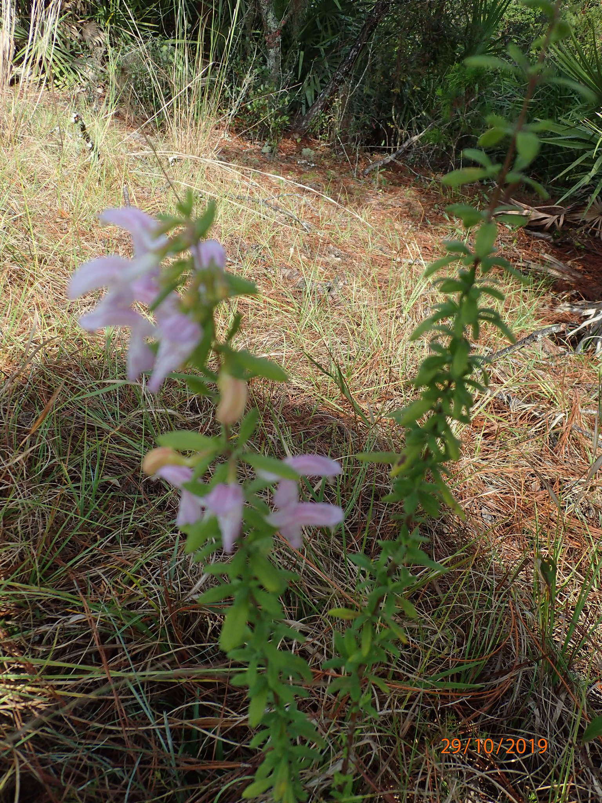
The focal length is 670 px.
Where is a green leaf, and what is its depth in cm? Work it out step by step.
Pixel: (185, 441)
Opposite edges: (156, 438), (215, 443)
Size in the image = √((215 − 156)² + (443 − 438)²) = 59 px
Actual size ≈ 1.7 cm
Depth = focal length × actual size / size in the image = 670 × 1.7 / 59 = 19.3 cm
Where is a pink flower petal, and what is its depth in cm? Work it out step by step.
Pixel: (173, 347)
Opposite edges: (152, 393), (188, 317)
Size in the image = √((188 − 152)² + (393 − 317)²) = 84 px
Actual size ≈ 2.2 cm
Depth = focal length × actual size / size in the image = 670 × 2.2 / 84 = 17.5 cm
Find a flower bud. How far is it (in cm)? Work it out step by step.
Pixel: (230, 398)
Opposite edges: (229, 423), (232, 376)
Size in the image = √((232 − 229)² + (423 − 376)²) = 47 px
Actual size ≈ 1.2 cm
Depth = focal length × actual size / size in the image = 670 × 1.2 / 47 = 17.1 cm
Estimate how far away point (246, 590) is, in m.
0.221
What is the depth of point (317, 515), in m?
0.210
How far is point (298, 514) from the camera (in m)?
0.210
